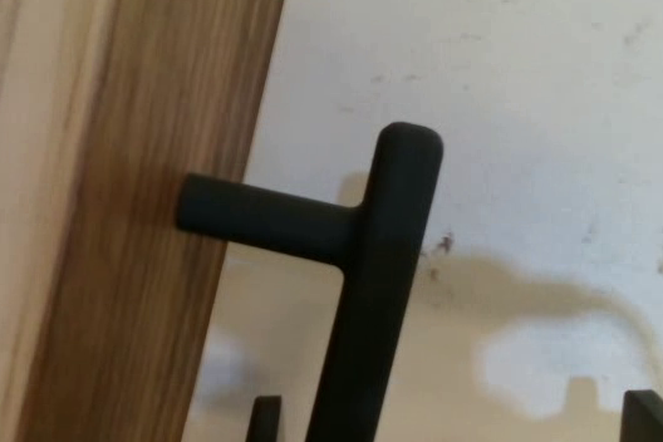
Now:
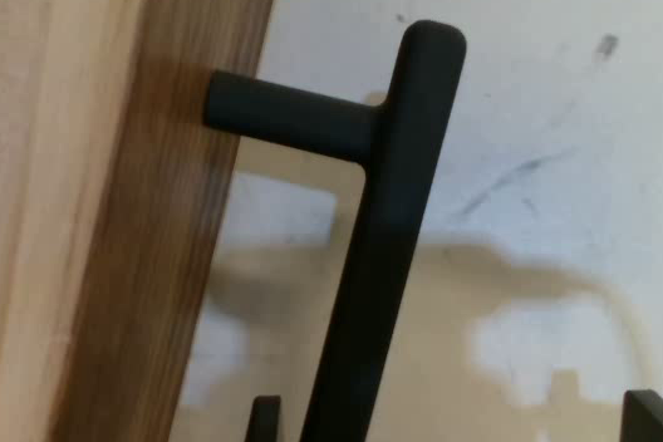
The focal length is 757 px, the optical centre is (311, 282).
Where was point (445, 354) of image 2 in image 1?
out of view
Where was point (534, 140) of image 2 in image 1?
out of view
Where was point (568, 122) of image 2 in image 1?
out of view
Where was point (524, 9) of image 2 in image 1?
out of view
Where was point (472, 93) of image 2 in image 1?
out of view
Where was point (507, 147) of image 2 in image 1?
out of view
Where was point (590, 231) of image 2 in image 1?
out of view
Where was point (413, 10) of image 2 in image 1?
out of view
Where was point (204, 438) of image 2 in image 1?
out of view
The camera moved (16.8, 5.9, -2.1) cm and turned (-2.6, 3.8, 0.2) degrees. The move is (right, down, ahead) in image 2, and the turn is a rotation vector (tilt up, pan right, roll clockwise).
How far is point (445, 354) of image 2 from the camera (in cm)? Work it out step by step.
Same point in image 1: out of view, so can't triangulate
Depth ≈ 24.2 cm
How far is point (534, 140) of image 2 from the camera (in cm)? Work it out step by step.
Same point in image 1: out of view, so can't triangulate
Depth ≈ 23.8 cm
